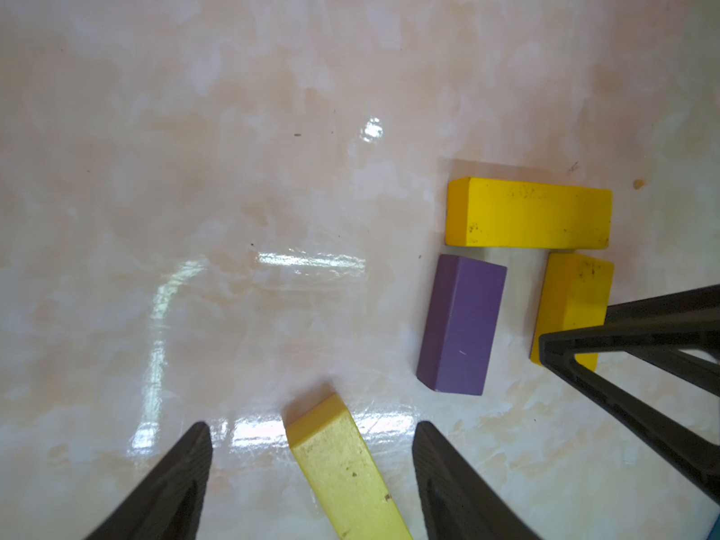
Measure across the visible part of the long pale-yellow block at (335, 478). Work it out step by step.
True span ≈ 2.8 cm
Edges: (313, 490), (373, 460)
Apparent span = √((373 - 313)² + (490 - 460)²) = 67 px
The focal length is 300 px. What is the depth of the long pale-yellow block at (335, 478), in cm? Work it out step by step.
Distance from the camera = focal length · true span / apparent span = 300 · 2.8 / 67 = 12.5 cm
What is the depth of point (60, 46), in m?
0.107
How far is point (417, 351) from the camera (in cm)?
15.3
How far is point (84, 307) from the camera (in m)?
0.114
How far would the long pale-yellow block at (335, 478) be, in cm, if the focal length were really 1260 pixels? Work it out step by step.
Distance from the camera = focal length · true span / apparent span = 1260 · 2.8 / 67 = 52.7 cm
